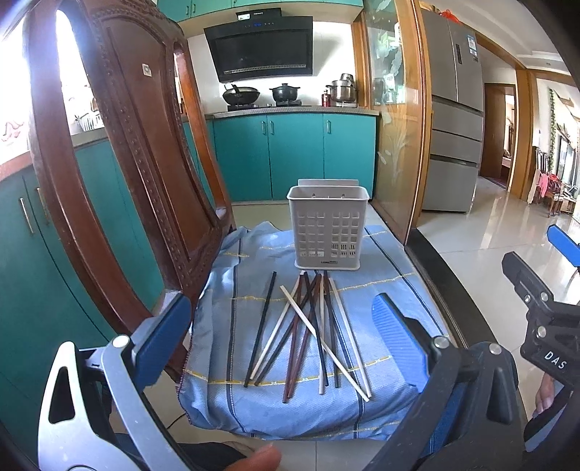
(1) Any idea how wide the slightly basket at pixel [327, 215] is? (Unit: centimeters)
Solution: About 12.8 centimeters.
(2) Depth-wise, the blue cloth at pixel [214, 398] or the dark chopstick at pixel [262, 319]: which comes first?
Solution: The blue cloth.
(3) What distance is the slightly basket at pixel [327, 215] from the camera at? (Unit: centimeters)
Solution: About 37.7 centimeters.
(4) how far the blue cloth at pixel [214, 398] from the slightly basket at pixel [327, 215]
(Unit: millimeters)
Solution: About 333 millimeters.
